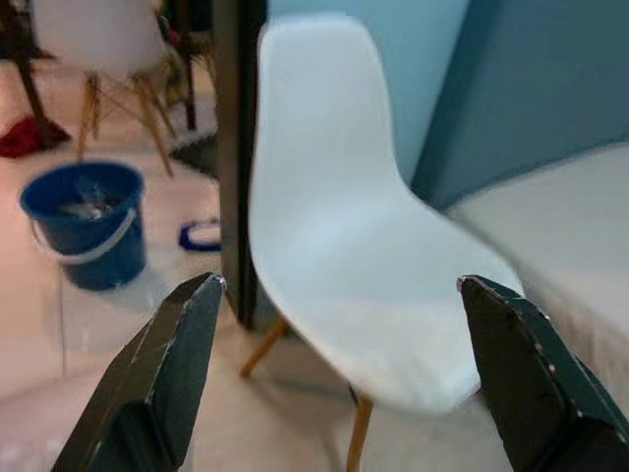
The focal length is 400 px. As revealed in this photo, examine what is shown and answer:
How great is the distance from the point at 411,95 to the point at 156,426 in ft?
2.855

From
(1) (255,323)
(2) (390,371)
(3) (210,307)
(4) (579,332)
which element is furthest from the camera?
(1) (255,323)

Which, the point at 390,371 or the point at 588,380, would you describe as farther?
the point at 390,371

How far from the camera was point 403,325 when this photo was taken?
0.647m

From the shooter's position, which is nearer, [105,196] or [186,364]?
[186,364]

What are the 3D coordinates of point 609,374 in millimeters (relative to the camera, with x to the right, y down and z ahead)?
(516, 248, 702)

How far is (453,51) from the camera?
0.836m

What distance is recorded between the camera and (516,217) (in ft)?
2.961

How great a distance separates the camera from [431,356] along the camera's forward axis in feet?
1.992

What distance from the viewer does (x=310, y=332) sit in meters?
0.594

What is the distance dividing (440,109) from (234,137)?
0.460 metres

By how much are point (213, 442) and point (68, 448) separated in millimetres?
893

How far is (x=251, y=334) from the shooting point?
3.493 ft

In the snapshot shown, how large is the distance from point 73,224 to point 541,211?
3.592 ft

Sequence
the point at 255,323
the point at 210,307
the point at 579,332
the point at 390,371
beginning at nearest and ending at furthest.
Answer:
1. the point at 210,307
2. the point at 390,371
3. the point at 579,332
4. the point at 255,323

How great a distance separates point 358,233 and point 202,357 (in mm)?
714

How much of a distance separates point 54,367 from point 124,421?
1078 mm

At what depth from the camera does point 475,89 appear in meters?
0.828

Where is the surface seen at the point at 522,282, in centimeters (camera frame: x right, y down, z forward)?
(41.8, 10.0, 81.2)

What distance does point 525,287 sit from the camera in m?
0.808

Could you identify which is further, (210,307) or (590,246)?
(590,246)

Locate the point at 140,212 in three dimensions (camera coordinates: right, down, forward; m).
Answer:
(-0.488, -0.058, 1.097)

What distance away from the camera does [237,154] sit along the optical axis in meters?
0.778
